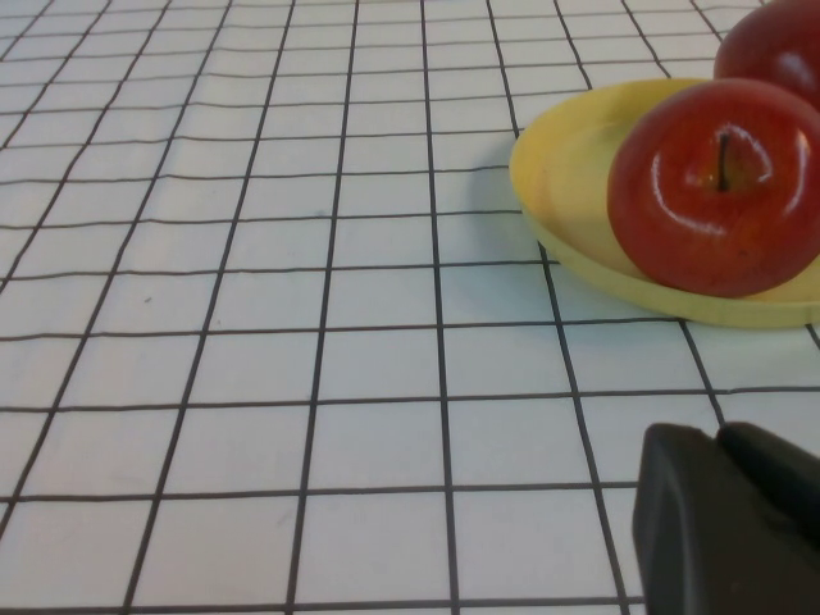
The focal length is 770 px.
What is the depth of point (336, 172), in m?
0.40
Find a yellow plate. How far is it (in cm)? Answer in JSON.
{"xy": [565, 153], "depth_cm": 39.4}
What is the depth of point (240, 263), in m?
0.34
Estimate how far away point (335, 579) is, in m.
0.23
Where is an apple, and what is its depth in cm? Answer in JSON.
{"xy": [713, 185], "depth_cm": 26.6}
